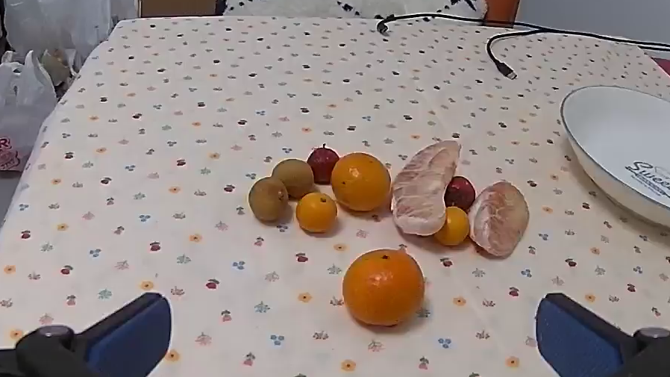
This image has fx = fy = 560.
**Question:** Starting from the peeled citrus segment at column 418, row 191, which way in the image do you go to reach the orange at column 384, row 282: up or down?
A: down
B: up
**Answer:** A

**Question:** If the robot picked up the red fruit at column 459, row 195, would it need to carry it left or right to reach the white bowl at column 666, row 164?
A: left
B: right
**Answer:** B

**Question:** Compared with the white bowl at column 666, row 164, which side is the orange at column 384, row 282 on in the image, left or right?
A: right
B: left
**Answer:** B

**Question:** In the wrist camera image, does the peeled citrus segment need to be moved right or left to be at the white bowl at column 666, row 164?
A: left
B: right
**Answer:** B

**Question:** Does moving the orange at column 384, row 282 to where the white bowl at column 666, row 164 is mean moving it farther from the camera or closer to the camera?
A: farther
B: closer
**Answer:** A

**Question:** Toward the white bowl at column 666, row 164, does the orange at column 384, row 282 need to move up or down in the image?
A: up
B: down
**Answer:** A

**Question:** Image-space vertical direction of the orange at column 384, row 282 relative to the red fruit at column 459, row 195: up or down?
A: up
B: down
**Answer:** B

